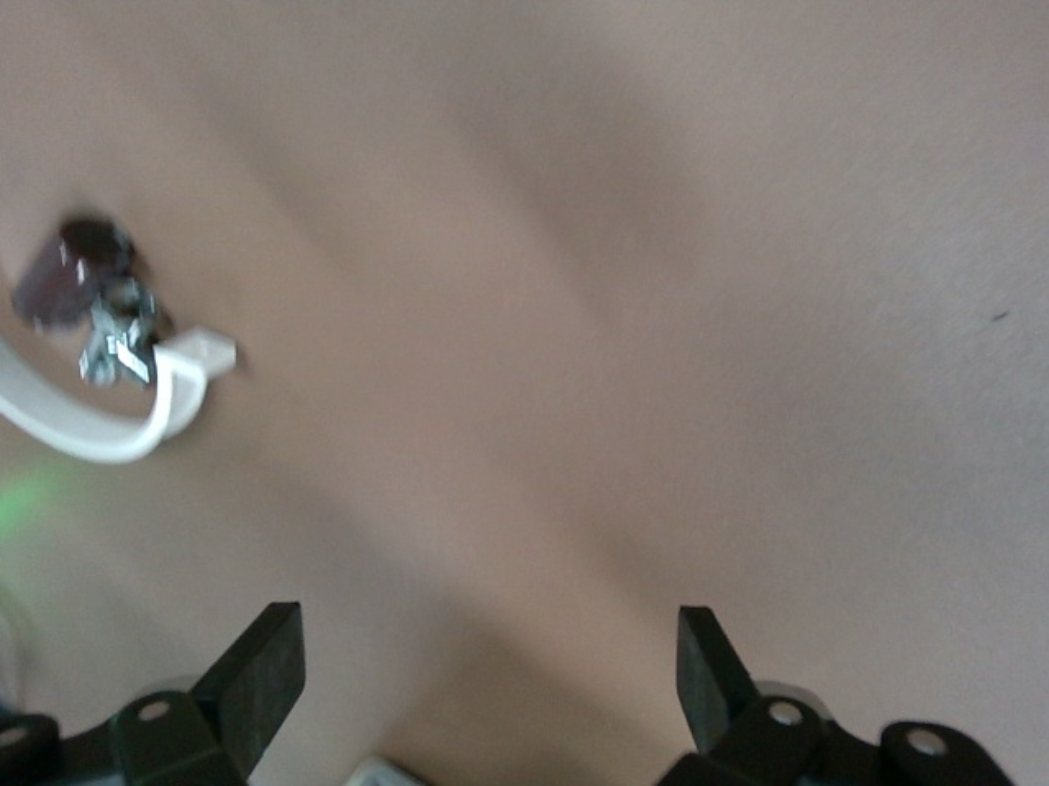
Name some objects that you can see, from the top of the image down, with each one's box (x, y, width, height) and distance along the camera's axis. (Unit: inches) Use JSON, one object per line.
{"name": "shiny metal part", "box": [79, 278, 82, 108], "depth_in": 11.6}
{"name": "white curved plastic part", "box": [0, 328, 236, 135], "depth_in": 11.2}

